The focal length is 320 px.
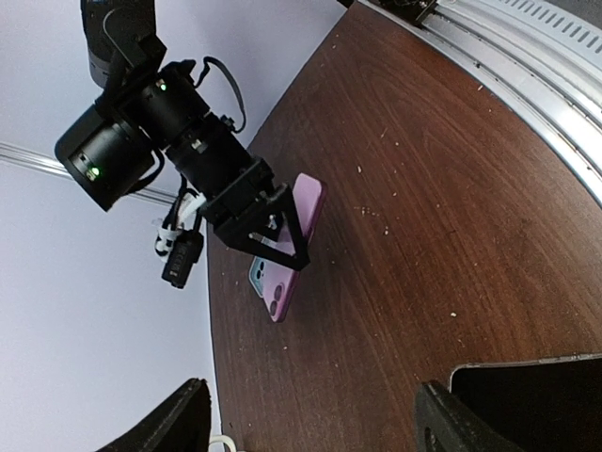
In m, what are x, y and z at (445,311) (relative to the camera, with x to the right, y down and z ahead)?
(0.123, 0.068, 0.263)

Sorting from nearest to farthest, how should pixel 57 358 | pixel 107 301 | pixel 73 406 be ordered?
pixel 73 406
pixel 57 358
pixel 107 301

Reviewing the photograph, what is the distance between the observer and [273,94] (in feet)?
2.38

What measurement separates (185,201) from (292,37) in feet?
1.81

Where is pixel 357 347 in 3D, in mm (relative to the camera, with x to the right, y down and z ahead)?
(54, 124, 337)

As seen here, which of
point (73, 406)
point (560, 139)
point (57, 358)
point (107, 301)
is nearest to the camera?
point (560, 139)

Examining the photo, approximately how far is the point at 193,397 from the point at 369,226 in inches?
12.10

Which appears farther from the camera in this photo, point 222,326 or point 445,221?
point 222,326

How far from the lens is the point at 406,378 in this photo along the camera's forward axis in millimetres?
275

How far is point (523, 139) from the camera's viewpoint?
0.750 ft

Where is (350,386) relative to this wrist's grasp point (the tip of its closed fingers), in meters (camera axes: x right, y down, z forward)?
(0.045, 0.117, 0.236)

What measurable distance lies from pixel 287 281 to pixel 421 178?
175 millimetres

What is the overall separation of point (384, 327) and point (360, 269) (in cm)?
7.6

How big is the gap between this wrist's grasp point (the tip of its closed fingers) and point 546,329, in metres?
0.20

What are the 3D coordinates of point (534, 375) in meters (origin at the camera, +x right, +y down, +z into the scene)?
(0.165, 0.102, 0.176)

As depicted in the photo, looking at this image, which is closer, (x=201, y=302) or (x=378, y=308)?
(x=378, y=308)

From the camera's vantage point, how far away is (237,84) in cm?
68.1

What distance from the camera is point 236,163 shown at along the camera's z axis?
0.808 ft

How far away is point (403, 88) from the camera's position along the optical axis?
0.36 metres

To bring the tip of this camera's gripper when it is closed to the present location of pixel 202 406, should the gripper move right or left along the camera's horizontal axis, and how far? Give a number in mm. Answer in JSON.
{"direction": "left", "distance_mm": 37}

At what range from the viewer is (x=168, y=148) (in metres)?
0.23

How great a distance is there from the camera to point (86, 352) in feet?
1.70

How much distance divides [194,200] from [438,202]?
229 mm

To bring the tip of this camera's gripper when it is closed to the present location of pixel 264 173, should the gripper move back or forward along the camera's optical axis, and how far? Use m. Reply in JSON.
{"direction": "forward", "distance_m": 0.142}

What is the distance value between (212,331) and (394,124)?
1.915 feet

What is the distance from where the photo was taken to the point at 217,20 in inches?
21.70

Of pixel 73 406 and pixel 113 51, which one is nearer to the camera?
pixel 113 51
